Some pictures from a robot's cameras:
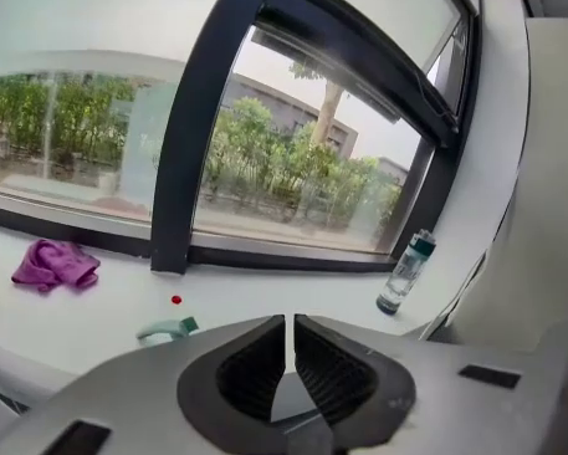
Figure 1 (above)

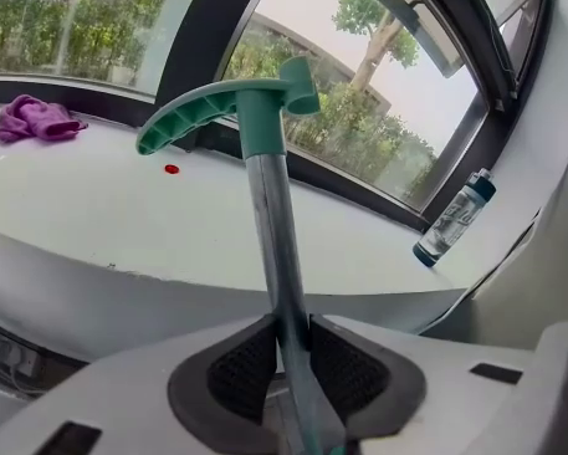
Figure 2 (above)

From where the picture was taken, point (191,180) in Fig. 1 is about 0.318m away.
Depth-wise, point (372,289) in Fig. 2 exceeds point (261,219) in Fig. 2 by 0.121m.
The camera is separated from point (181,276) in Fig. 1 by 0.376m.
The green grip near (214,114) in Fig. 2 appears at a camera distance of 0.093m.
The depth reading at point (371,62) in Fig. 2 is 0.358m.
